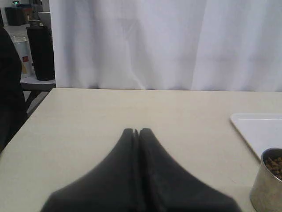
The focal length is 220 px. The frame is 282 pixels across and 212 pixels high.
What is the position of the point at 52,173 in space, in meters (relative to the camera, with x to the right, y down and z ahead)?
(-0.151, 0.132, 0.376)

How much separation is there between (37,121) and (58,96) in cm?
12.8

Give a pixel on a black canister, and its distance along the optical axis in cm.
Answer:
(41, 52), 78.5 cm

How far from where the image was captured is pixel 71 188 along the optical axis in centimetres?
6.1

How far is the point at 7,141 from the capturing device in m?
0.47

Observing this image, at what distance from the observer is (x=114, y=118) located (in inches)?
21.38

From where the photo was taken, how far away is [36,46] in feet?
2.54

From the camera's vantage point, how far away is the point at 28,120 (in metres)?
0.52

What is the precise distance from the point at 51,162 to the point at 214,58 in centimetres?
52.2

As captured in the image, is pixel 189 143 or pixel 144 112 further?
pixel 144 112

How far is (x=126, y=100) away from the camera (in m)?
0.63

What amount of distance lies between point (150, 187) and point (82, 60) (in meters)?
0.62

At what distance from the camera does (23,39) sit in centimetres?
82.6

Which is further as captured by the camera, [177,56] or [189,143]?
[177,56]

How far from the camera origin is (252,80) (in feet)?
2.32

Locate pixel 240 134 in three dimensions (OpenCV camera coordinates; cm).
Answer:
(23.3, 8.8, 51.1)

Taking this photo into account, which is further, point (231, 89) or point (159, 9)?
point (231, 89)

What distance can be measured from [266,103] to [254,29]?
0.22 m
